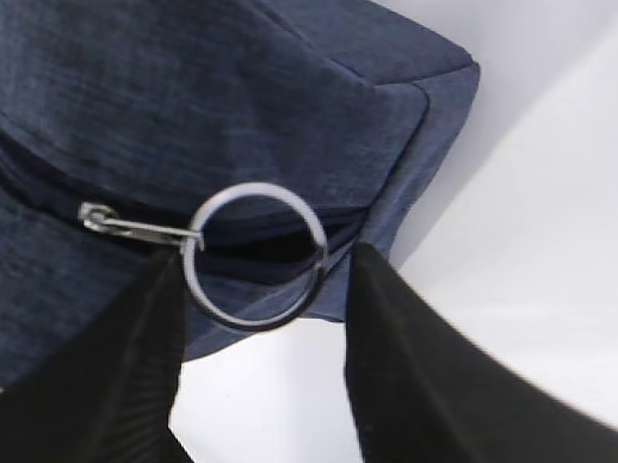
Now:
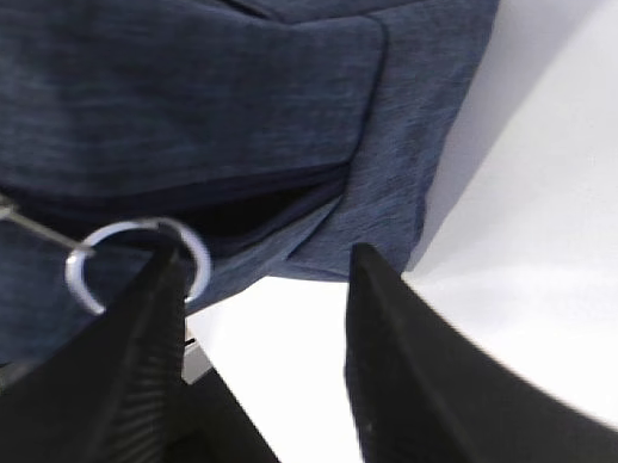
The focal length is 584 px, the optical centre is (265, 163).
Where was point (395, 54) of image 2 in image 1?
[429, 119]
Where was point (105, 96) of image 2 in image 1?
[245, 128]
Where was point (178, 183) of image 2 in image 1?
[271, 215]
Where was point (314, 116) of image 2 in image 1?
[366, 165]
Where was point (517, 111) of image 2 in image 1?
[474, 177]
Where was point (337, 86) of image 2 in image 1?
[388, 141]
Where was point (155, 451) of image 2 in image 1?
on the gripper
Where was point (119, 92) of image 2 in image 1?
[254, 126]
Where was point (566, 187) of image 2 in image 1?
[510, 246]
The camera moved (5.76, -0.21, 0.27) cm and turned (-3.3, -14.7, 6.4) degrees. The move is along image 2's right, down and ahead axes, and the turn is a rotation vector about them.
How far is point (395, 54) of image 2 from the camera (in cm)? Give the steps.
Match in image 1: (429, 119)
Lens distortion: small
With the camera's turn undone = (429, 119) rotated by (3.3, 14.7, -6.4) degrees = (600, 48)
Shift in x = 600 - 395 = 205 px
Pixels from centre = 600 - 265 = 335 px
Depth = (focal length * move right - pixels from centre * move ahead) / shift = (584 * 5.76 - 335 * 0.27) / 205 = (3363.84 - 90.45) / 205 = 3273.39 / 205 = 16.0 cm
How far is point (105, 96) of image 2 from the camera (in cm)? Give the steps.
Match in image 1: (245, 128)
Lens distortion: small
With the camera's turn undone = (245, 128) rotated by (3.3, 14.7, -6.4) degrees = (391, 87)
Shift in x = 391 - 105 = 286 px
Pixels from centre = 391 - 265 = 126 px
Depth = (focal length * move right - pixels from centre * move ahead) / shift = (584 * 5.76 - 126 * 0.27) / 286 = (3363.84 - 34.02) / 286 = 3329.82 / 286 = 11.6 cm
